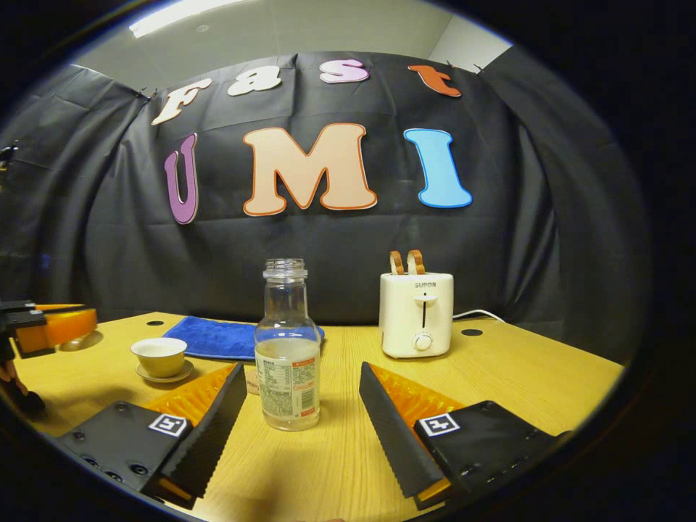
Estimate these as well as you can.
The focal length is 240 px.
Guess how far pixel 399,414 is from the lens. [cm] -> 8.2
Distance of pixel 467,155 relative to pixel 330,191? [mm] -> 430
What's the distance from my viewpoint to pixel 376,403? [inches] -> 4.2
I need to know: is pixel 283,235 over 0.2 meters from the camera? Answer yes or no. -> Yes
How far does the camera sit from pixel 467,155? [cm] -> 54.8
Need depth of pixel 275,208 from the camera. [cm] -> 56.3
